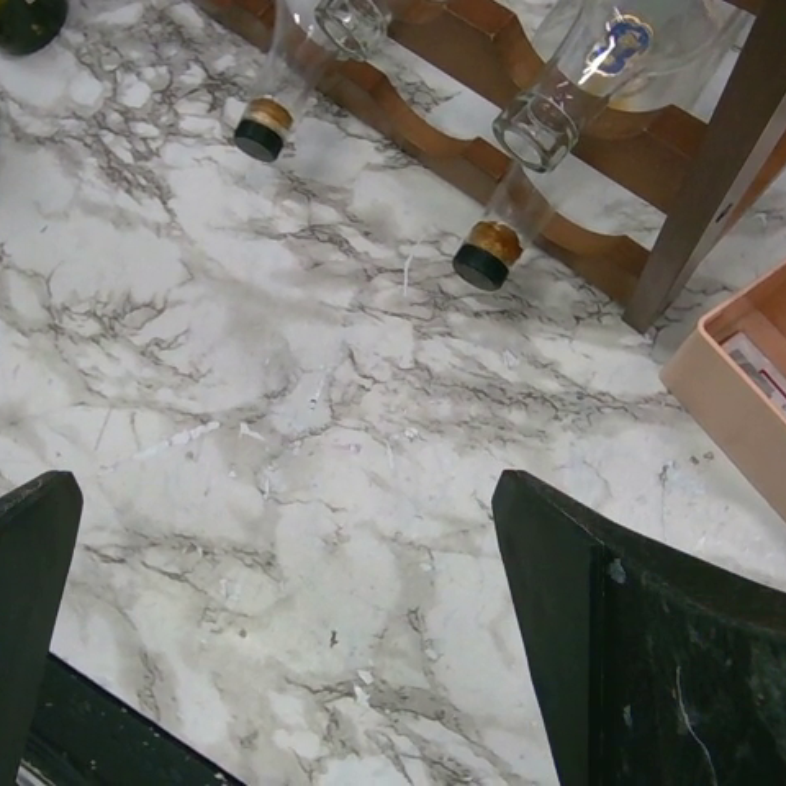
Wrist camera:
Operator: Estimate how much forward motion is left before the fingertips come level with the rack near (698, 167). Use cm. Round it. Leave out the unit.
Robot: 12
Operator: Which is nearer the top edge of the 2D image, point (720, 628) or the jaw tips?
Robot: the jaw tips
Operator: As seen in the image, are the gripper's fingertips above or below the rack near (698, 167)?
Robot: below
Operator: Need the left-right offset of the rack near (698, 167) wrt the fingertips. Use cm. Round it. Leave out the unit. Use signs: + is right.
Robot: +13
